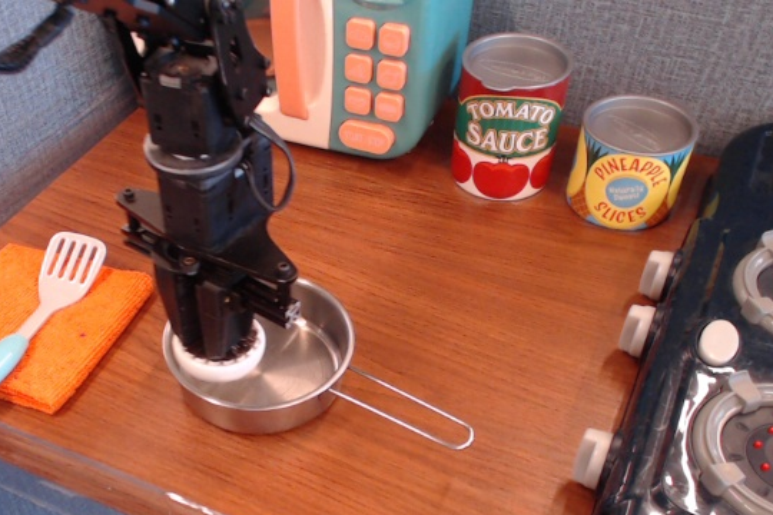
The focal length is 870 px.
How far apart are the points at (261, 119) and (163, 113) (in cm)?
5.1
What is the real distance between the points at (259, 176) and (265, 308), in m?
0.058
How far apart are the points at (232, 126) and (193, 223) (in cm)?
4.7
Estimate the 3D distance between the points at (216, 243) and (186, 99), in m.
0.068
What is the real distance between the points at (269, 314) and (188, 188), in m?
0.066
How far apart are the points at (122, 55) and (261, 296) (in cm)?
11.5
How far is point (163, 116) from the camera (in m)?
0.342
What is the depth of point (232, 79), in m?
0.328
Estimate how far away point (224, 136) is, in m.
0.352
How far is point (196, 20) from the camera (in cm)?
29.9
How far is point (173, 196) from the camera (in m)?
0.370
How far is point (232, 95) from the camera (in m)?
0.331
